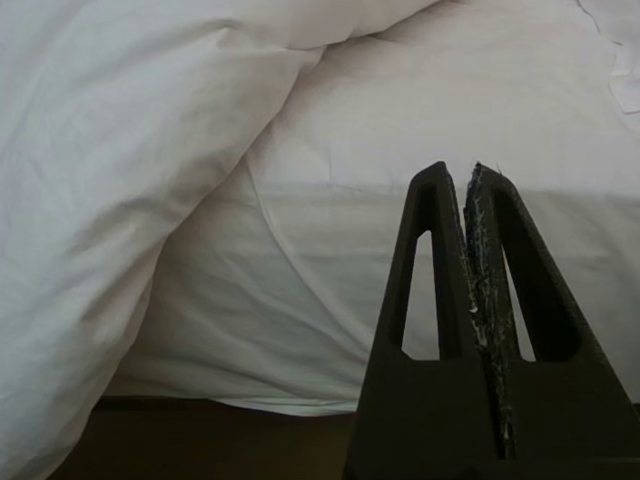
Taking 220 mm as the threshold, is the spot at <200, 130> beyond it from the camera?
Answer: yes
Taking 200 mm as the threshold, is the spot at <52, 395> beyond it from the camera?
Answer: yes
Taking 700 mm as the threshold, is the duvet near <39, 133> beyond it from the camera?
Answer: no
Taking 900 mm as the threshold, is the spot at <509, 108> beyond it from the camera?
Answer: no
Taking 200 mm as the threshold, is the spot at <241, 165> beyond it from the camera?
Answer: yes
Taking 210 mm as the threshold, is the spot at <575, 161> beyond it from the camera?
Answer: yes
